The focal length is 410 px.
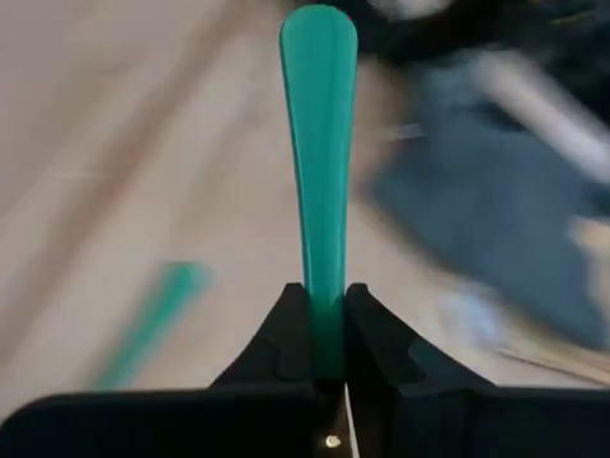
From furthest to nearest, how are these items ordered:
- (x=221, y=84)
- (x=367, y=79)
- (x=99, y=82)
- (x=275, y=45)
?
(x=367, y=79), (x=275, y=45), (x=221, y=84), (x=99, y=82)

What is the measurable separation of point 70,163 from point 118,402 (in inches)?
10.79

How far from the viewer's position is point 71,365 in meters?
0.225

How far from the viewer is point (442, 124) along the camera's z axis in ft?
1.277

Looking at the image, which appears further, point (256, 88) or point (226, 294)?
point (256, 88)

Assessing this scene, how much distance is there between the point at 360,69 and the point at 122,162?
27.4 cm

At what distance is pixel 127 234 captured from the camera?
0.868 feet

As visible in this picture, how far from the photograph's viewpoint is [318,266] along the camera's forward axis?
3.60 inches

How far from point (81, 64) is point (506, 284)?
1.298ft

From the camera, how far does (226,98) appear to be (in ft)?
1.118

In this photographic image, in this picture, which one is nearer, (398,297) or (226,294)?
(226,294)

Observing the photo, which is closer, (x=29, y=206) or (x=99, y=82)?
(x=29, y=206)

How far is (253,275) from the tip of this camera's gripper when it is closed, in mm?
196

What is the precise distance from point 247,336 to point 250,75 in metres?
0.226

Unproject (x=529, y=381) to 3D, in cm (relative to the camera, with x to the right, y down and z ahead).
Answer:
(21.8, 14.8, 41.1)

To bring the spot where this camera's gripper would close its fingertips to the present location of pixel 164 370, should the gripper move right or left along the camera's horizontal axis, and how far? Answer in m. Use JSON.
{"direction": "left", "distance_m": 0.091}

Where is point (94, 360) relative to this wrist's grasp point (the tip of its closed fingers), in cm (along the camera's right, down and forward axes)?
(-12.7, 5.9, 12.2)

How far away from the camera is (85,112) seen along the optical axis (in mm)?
277

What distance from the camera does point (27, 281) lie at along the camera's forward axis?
227 millimetres

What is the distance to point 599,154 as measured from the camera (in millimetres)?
621

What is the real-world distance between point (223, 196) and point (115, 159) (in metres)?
0.081

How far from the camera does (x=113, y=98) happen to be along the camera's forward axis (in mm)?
291

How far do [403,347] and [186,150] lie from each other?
10.64 inches

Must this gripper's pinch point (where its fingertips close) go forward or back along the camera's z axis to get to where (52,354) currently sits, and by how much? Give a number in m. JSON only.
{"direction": "forward", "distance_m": 0.113}

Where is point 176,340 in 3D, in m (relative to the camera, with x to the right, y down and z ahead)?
(-0.083, 0.072, 0.258)

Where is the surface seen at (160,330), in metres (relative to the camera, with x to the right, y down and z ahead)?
(-0.093, 0.065, 0.256)

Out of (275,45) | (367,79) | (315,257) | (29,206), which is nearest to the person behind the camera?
(315,257)
